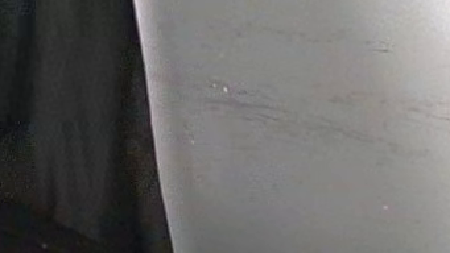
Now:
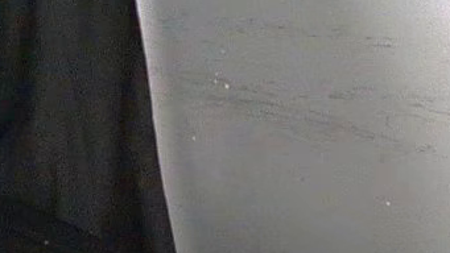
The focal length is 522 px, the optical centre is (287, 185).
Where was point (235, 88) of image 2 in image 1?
[234, 92]
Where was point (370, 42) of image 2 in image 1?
[368, 47]
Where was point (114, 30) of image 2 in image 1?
[112, 34]
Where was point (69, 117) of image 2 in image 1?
[67, 121]
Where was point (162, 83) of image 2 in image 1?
[161, 87]
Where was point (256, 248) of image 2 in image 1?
[254, 251]
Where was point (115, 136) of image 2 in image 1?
[113, 139]
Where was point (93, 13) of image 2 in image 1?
[91, 17]
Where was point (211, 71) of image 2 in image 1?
[210, 75]
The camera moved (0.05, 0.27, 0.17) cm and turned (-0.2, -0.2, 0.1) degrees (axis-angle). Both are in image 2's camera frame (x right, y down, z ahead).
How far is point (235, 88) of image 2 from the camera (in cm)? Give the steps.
In image 1: (234, 92)
Lens distortion: small
Corrected for the turn = (234, 92) rotated by (0.2, 0.2, -0.1) degrees = (236, 90)
Disparity in y = 90 - 88 = 2 px, too small to triangulate
Depth by eye ≈ 89.7 cm
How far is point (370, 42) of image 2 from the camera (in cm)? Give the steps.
In image 1: (368, 47)
Lens distortion: small
Corrected for the turn = (368, 47) rotated by (0.2, 0.2, -0.1) degrees = (370, 45)
Disparity in y = 45 - 42 = 3 px, too small to triangulate
Depth by eye ≈ 73.1 cm
